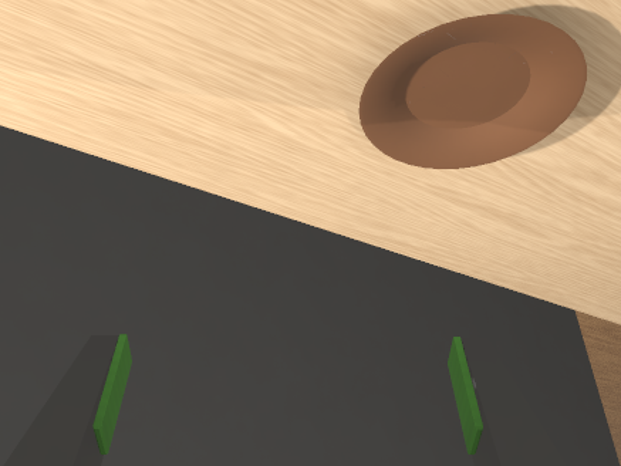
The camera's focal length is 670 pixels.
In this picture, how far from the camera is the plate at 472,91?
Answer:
From the viewpoint of this photo, the plate at 472,91 is 18.0 inches away.
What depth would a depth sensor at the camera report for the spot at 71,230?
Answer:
The distance from the camera to the spot at 71,230 is 31.7 inches.
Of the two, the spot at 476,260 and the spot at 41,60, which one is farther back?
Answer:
Of the two, the spot at 476,260 and the spot at 41,60, the farther is the spot at 476,260.
